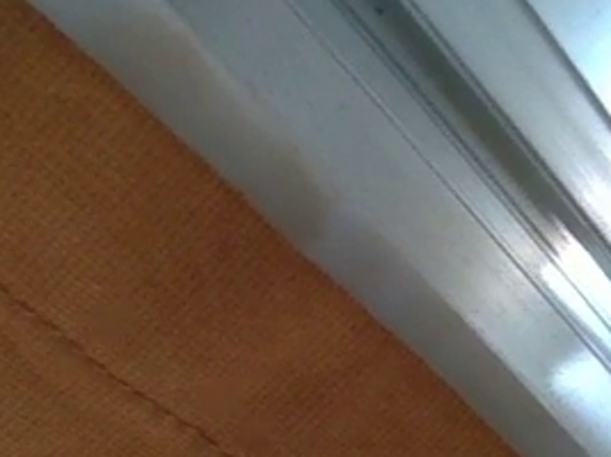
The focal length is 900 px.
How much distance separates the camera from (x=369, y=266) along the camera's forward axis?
94 millimetres

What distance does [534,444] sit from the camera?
0.343ft

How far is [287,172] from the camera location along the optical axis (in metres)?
0.090

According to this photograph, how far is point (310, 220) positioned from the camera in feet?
0.300

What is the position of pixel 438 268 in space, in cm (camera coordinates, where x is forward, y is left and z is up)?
(9.7, -1.4, -0.4)

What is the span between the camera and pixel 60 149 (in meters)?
0.089

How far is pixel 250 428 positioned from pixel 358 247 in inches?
0.94

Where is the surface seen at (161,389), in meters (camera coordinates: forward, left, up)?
(0.098, 0.016, -0.018)

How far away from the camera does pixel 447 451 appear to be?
0.102 meters

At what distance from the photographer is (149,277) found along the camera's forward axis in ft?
0.309

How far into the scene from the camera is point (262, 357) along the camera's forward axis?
0.098 m

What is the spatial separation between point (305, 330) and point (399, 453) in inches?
0.75
